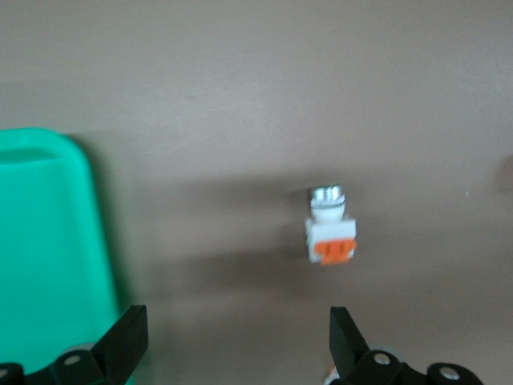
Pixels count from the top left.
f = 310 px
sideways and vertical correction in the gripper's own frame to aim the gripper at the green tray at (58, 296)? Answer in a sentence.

In the tool frame, pointing the fingers straight at the green tray at (58, 296) calls for a shift of 17.3cm to the left and 3.9cm down.

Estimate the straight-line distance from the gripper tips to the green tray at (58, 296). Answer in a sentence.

The green tray at (58, 296) lies roughly 20.9cm from the fingertips.

